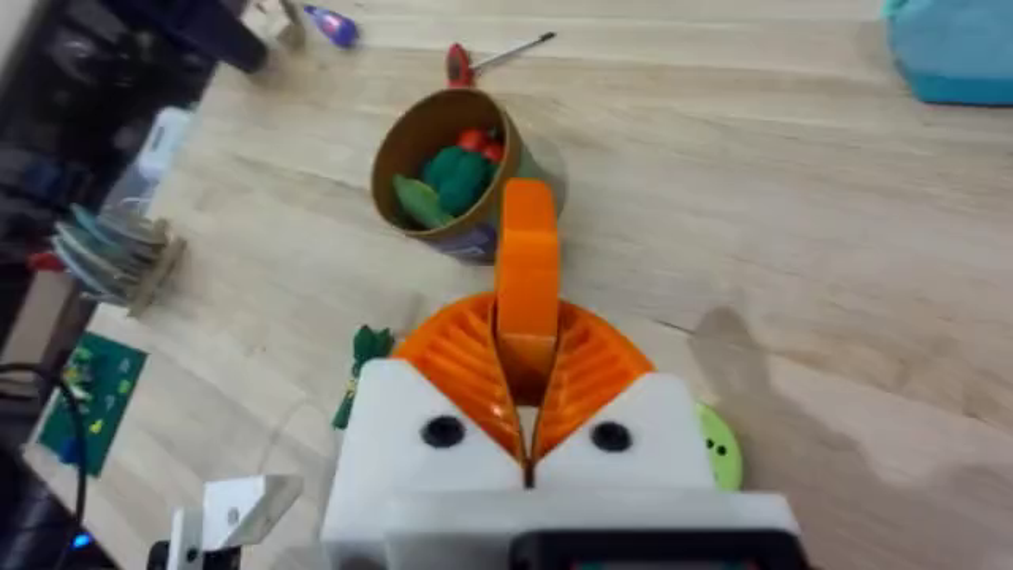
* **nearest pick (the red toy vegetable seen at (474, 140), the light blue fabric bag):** The light blue fabric bag.
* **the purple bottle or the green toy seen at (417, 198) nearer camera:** The green toy.
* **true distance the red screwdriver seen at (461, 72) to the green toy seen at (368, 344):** 30.4 centimetres.
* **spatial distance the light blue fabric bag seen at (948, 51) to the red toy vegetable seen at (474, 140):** 35.2 centimetres.
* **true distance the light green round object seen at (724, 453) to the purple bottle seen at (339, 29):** 64.9 centimetres.
